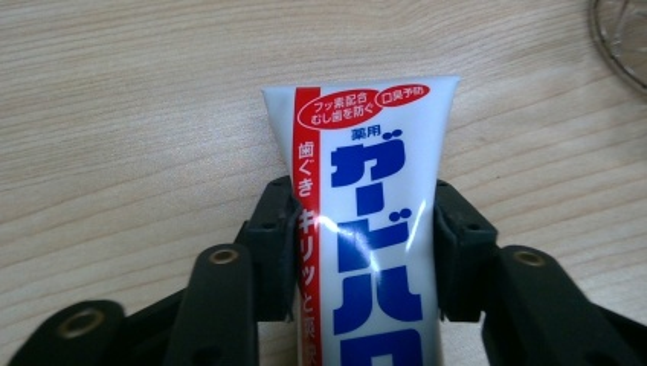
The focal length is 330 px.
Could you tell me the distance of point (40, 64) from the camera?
0.407 feet

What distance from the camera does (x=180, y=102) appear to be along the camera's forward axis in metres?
0.122

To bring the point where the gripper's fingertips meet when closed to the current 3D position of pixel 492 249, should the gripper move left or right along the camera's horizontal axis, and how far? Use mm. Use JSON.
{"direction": "right", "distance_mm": 25}

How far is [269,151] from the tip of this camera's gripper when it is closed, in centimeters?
3.5

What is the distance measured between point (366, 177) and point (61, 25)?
0.136 meters

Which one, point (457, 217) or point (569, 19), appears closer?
point (457, 217)

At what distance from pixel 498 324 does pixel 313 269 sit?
0.127 feet

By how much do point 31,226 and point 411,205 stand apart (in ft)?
0.416

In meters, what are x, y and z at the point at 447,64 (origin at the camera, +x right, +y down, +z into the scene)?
(0.048, -0.045, 0.125)

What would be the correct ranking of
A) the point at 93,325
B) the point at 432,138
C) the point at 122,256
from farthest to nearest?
1. the point at 122,256
2. the point at 432,138
3. the point at 93,325

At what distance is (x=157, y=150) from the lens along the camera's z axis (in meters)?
0.118

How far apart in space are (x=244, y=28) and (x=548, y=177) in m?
0.126

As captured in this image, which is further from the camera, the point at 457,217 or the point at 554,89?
the point at 554,89

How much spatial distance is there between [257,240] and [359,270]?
0.023 meters

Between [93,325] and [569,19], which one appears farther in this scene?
[569,19]

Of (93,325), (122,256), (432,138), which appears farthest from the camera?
(122,256)

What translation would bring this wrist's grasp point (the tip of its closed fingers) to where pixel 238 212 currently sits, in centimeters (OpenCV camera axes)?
(-4.0, 0.4, 0.2)

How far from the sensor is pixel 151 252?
0.112 meters

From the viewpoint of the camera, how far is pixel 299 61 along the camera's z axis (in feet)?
0.410

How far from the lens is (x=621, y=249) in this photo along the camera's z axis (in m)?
0.113

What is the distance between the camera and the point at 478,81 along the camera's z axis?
0.407ft

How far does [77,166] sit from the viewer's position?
0.117 metres

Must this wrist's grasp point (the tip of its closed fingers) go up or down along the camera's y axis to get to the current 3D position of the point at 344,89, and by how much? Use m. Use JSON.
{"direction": "up", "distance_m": 0.031}

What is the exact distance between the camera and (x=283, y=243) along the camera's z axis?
0.071 metres

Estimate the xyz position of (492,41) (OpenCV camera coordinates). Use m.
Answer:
(0.066, -0.055, 0.127)

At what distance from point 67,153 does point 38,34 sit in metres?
0.050

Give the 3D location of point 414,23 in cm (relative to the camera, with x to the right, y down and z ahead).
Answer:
(3.6, -6.2, 12.8)
